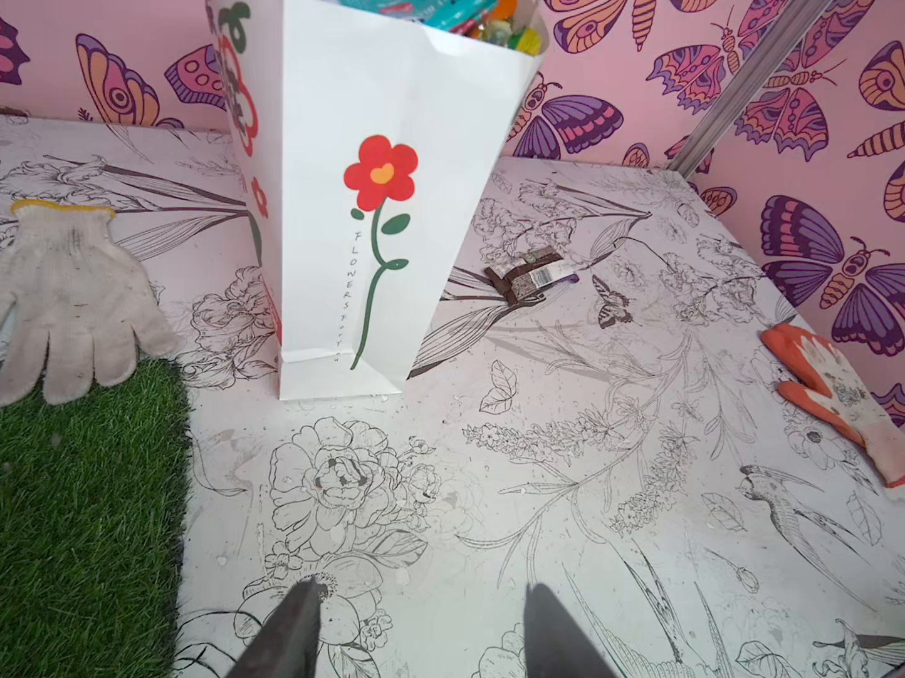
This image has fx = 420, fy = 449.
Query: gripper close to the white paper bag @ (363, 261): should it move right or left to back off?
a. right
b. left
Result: a
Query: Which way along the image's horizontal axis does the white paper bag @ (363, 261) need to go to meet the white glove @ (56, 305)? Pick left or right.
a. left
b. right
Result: a
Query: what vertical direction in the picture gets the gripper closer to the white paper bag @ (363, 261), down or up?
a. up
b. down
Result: a
